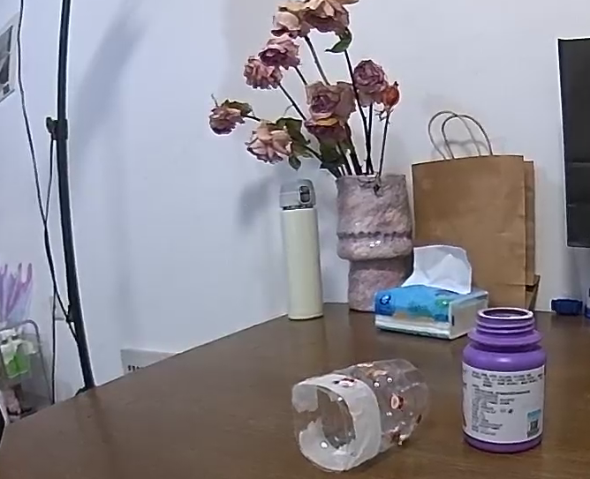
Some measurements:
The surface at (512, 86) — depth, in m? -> 0.854
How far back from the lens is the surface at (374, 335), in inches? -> 29.8
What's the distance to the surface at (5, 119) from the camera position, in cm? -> 193.8
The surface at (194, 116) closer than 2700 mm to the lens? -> Yes.
